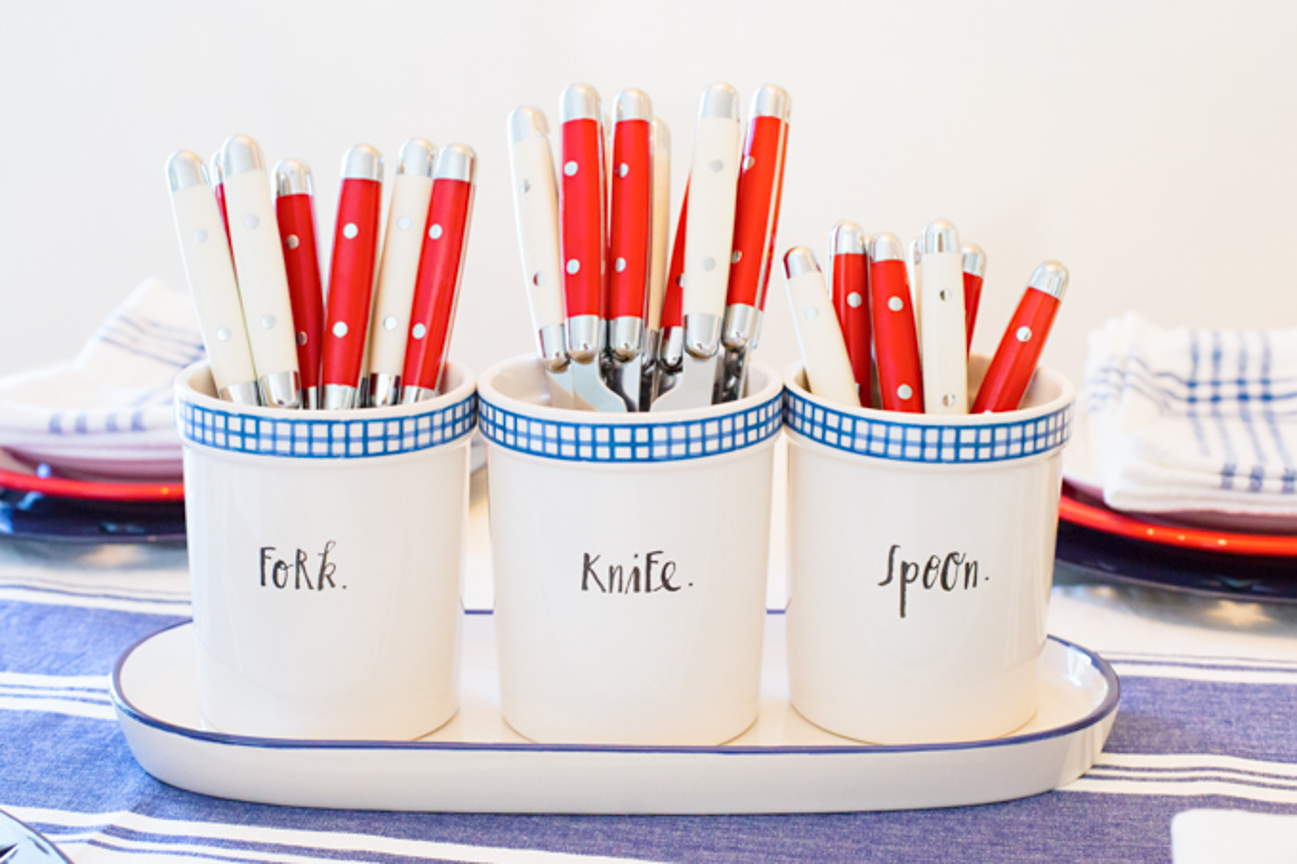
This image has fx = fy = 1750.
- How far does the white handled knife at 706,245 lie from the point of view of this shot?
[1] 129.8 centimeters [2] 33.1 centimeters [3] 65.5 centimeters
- 3
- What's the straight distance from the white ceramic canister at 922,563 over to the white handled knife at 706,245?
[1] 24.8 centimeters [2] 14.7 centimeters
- 2
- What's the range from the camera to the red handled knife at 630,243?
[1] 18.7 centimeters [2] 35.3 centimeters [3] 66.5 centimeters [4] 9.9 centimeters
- 3
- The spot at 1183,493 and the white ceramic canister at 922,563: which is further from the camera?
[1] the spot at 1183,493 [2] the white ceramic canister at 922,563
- 1
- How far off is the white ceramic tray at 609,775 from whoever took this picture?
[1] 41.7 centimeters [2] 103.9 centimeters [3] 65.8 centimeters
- 3
